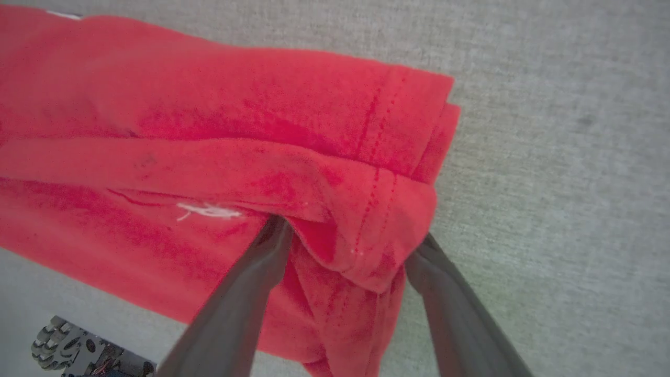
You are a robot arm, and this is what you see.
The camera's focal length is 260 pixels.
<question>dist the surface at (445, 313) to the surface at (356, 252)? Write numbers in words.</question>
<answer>one inch</answer>
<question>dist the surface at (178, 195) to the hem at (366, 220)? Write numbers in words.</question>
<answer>three inches</answer>
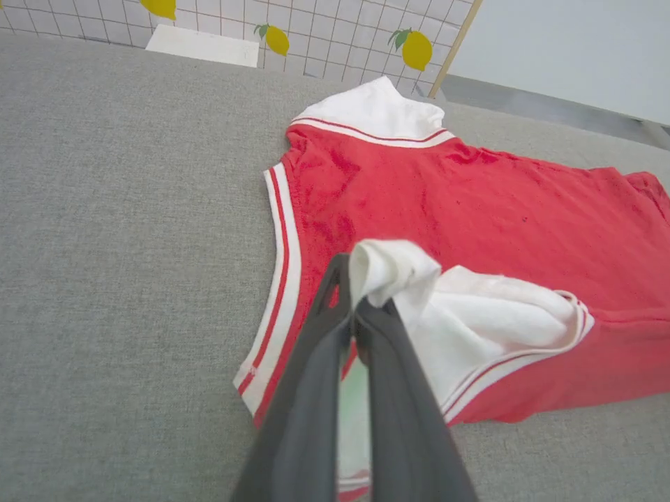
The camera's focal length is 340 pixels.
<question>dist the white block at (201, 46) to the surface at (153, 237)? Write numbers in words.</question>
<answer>twenty-seven inches</answer>
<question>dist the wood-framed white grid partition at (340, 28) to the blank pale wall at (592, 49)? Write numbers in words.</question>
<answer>thirty-four inches</answer>
